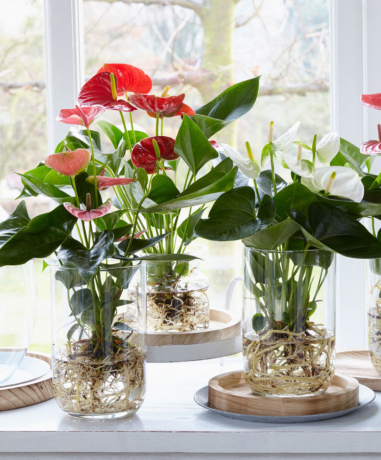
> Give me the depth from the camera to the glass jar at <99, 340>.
Depth: 1.197 m.
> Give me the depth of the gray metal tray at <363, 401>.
Depth: 1.274 m.
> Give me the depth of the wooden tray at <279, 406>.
Depth: 1.203 m.
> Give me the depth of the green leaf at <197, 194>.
Depth: 1.096 m.
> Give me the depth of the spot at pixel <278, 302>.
Depth: 1.206 m.
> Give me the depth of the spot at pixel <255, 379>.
Depth: 1.230 m.
